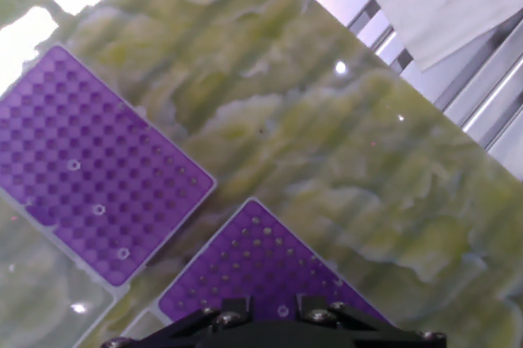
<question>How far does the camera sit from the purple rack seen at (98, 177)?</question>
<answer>around 26.4cm</answer>
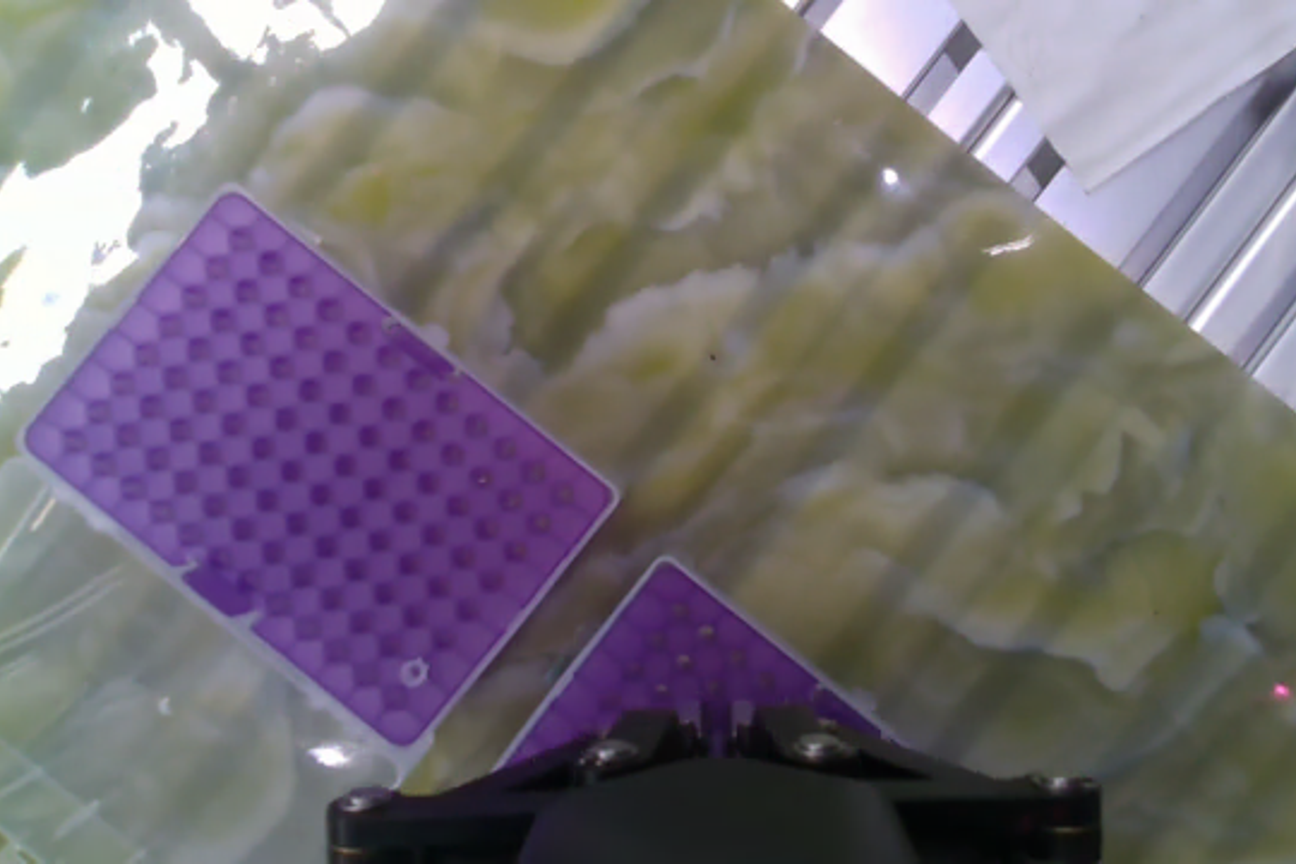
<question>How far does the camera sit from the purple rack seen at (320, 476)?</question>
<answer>around 26.0cm</answer>
